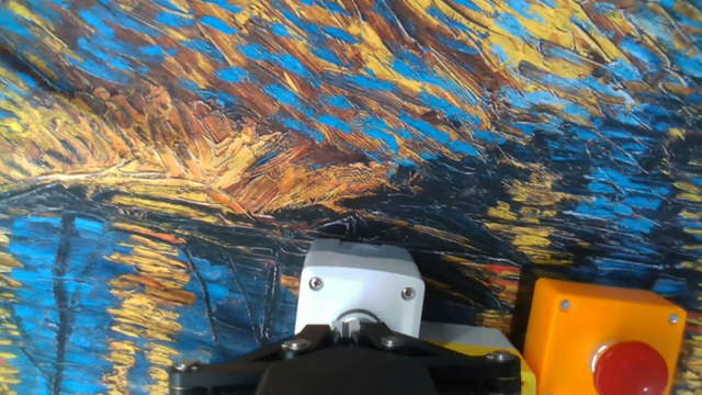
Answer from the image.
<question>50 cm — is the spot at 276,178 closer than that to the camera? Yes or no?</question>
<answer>yes</answer>
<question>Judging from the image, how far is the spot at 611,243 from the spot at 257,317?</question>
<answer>about 253 mm</answer>
